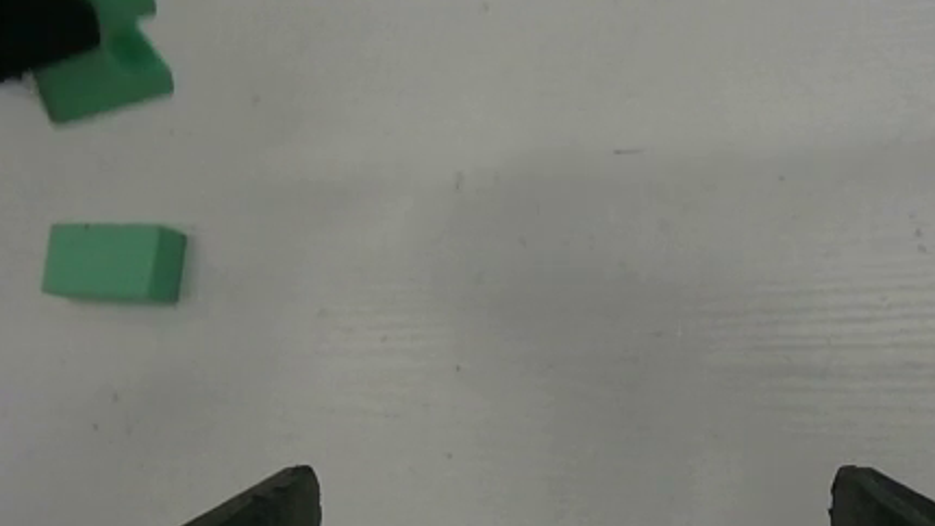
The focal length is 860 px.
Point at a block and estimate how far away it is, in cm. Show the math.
Position in the image: (98, 261)
Endpoints: (112, 301), (116, 225)
Apparent size = sqrt((116 - 112)**2 + (301 - 225)**2) = 76 px
Real size ~ 3.0 cm
Depth = focal length * real size / apparent size = 860 * 3.0 / 76 = 33.9 cm
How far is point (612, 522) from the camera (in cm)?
26.9
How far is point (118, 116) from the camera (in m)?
0.360
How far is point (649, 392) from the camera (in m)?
0.271
